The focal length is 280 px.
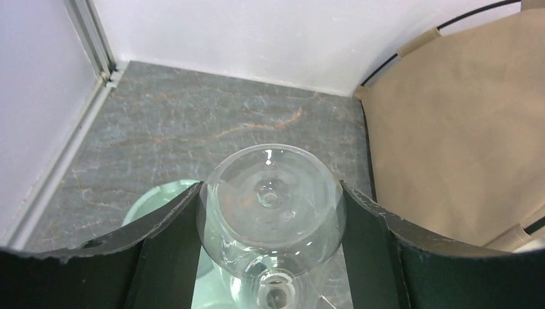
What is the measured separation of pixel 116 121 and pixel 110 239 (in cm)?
44.6

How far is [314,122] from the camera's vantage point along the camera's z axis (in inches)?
21.04

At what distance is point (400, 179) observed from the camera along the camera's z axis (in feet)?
1.304

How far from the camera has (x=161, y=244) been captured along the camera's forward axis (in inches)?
3.40

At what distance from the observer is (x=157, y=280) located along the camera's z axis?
84 millimetres

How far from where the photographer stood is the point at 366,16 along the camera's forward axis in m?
0.462

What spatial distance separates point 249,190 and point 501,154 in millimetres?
299

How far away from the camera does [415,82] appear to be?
437 millimetres

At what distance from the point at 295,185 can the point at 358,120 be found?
0.455 meters

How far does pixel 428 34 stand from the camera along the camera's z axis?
422mm

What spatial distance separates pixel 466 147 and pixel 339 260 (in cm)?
22.2

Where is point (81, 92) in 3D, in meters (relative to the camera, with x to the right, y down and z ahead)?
(-0.359, -0.115, 0.505)

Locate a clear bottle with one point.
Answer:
(271, 222)

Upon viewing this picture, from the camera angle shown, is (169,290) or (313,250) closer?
(169,290)

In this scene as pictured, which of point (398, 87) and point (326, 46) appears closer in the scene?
point (398, 87)

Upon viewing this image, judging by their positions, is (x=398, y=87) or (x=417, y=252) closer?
(x=417, y=252)

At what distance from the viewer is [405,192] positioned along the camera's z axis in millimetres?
377

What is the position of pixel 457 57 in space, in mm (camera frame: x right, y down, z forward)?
(253, -136, 384)
